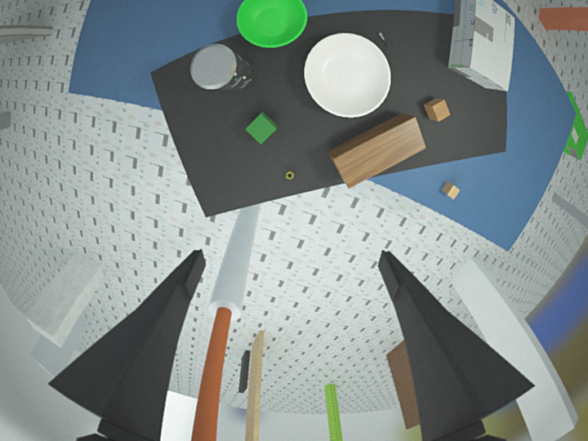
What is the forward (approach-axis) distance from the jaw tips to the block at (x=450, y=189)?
around 28.3 centimetres
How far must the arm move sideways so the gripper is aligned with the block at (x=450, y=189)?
right by 32.1 centimetres
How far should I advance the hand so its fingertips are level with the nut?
around 29.1 centimetres
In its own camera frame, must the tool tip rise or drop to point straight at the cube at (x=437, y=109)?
up
